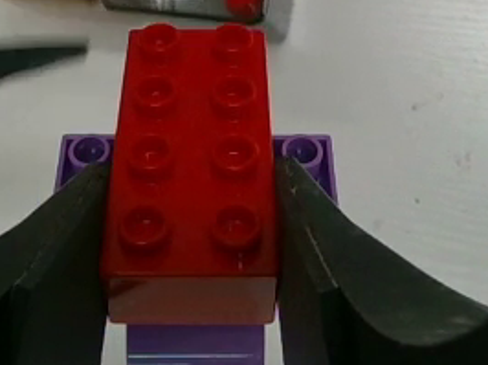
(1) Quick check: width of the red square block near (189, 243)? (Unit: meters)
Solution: 0.030m
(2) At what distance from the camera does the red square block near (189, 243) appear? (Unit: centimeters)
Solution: 12.8cm
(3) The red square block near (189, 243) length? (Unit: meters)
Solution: 0.063m
